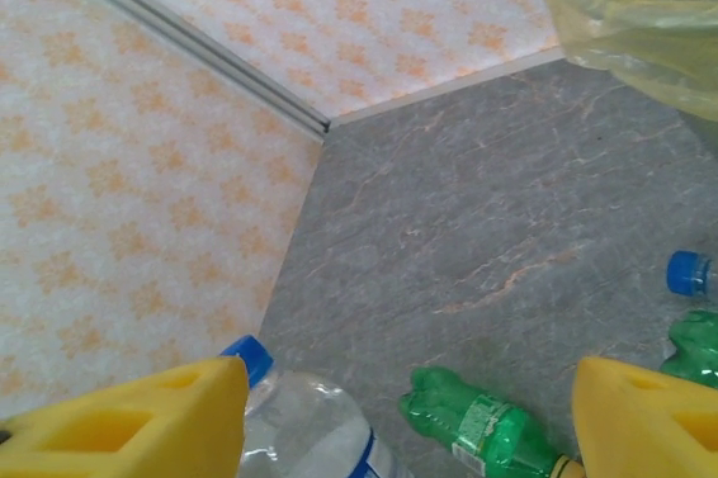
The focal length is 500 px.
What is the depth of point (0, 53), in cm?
64.2
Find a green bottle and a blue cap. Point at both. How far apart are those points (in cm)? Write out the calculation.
Green bottle: at (487, 432), depth ≈ 38.7 cm
Blue cap: at (256, 355), depth ≈ 22.2 cm
Offset in the image plane ≈ 17.3 cm
Depth offset = 38.7 - 22.2 = 16.5 cm
Total distance = √(offset in the image plane² + depth offset²) = √(17.3² + 16.5²) = 23.9 cm
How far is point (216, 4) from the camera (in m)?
0.737
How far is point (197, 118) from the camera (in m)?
0.818
